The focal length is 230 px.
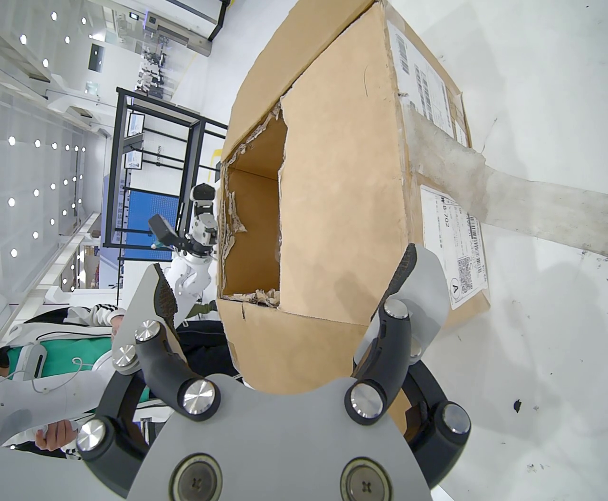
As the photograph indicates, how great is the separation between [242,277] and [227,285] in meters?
0.027

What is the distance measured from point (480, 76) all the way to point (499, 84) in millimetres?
24

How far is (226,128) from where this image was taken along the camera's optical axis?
4.274 ft

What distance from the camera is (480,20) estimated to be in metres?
0.210

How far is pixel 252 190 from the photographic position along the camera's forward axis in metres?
0.408

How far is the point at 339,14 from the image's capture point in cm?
16.2

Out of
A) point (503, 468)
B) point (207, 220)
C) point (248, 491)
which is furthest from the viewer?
point (207, 220)

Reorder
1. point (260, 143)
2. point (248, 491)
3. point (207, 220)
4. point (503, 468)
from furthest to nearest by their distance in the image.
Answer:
point (207, 220) → point (260, 143) → point (503, 468) → point (248, 491)

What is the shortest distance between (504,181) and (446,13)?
0.228m

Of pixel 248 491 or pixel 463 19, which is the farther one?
pixel 463 19

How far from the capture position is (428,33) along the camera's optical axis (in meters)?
0.261

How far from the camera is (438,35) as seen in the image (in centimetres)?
25.0

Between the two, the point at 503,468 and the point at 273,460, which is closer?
the point at 273,460

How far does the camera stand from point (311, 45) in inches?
7.48

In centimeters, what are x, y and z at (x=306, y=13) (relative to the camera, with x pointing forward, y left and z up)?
(20.2, -2.2, 22.3)

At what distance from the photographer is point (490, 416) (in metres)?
0.194

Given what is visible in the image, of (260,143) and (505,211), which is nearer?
(505,211)

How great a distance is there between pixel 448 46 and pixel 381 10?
7.02 inches

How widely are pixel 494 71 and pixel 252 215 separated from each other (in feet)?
1.197

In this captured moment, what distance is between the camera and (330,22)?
0.555ft

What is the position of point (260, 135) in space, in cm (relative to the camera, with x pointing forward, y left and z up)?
(30.7, 3.4, 15.0)

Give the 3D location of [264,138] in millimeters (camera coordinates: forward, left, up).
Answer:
(312, 29, 148)
